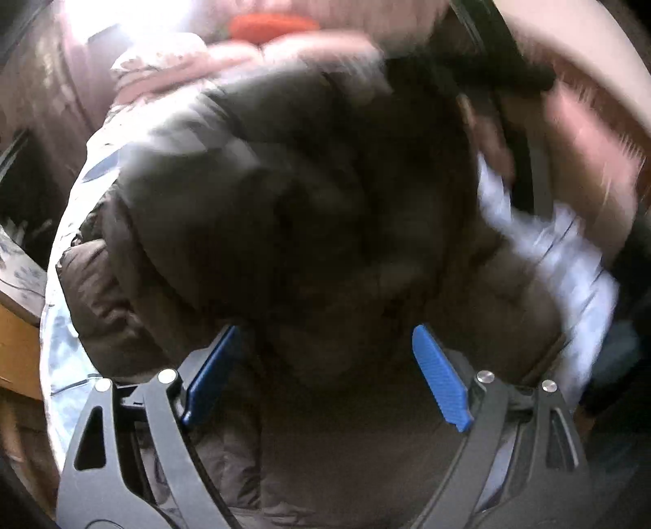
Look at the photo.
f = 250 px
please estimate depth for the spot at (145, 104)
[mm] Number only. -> 602
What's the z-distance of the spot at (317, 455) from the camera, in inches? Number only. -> 6.9
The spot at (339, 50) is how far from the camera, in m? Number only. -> 0.806
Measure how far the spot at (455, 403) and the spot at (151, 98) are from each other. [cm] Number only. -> 111.3
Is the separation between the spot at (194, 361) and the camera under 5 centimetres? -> no
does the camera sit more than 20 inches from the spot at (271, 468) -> no
